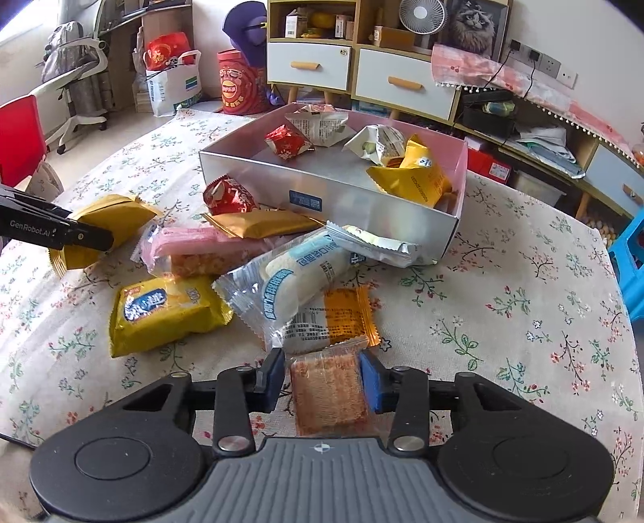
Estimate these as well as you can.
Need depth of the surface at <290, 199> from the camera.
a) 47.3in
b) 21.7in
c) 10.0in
c
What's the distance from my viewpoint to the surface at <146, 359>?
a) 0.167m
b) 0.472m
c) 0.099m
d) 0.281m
a
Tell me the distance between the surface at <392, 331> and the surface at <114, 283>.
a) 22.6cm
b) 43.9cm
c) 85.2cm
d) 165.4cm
a
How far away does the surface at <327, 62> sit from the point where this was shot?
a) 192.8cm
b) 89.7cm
b
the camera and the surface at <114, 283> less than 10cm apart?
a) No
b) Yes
a
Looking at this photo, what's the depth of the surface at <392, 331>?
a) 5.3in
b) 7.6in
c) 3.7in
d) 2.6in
b
